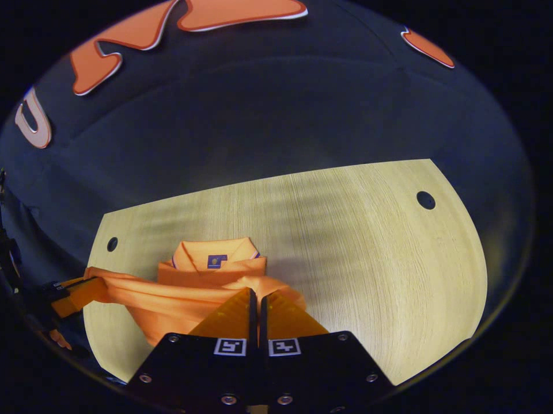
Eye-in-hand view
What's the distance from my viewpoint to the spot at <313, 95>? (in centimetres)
The spot at <313, 95> appears at a camera distance of 22.7 centimetres.

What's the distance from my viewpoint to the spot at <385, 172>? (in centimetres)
The spot at <385, 172> appears at a camera distance of 41.0 centimetres.

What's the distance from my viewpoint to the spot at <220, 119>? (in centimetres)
The spot at <220, 119> appears at a camera distance of 25.8 centimetres.

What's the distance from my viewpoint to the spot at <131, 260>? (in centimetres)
The spot at <131, 260> appears at a camera distance of 34.7 centimetres.

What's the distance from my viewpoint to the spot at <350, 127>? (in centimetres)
The spot at <350, 127> appears at a camera distance of 28.9 centimetres.

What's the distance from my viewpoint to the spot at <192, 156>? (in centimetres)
The spot at <192, 156> appears at a camera distance of 33.2 centimetres.

